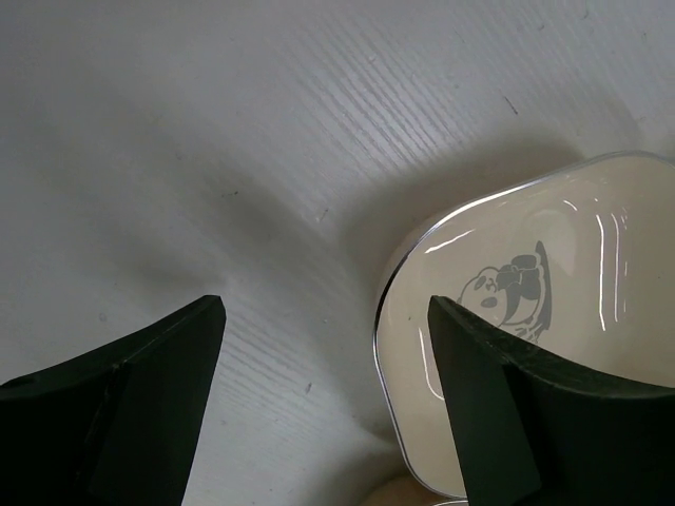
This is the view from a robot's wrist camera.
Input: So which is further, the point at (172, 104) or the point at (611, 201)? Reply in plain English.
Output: The point at (611, 201) is further.
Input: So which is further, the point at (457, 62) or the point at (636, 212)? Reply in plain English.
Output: The point at (636, 212) is further.
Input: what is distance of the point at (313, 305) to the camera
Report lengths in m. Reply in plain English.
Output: 0.172 m, roughly.
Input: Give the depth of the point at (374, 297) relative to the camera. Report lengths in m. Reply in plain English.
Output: It's roughly 0.177 m from the lens.
